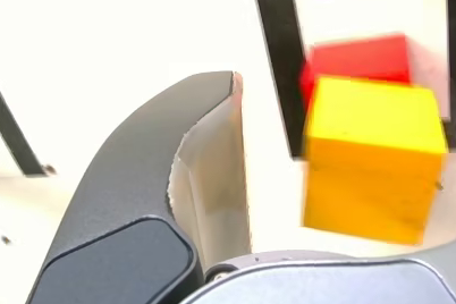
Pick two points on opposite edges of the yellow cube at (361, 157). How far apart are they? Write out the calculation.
True size ≈ 4.0 cm
Edge pixels: (305, 149), (440, 170)
Size in the image = √((440 - 305)² + (170 - 149)²) = 137 px
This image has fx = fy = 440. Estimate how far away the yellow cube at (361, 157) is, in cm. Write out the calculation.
Distance from the camera = focal length × true size / size in the image = 440 × 4.0 / 137 = 12.8 cm
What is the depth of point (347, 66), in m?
0.18
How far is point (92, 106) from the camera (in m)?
0.26
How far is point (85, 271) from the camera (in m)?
0.07
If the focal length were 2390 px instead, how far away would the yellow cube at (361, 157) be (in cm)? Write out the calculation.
Distance from the camera = focal length × true size / size in the image = 2390 × 4.0 / 137 = 69.8 cm
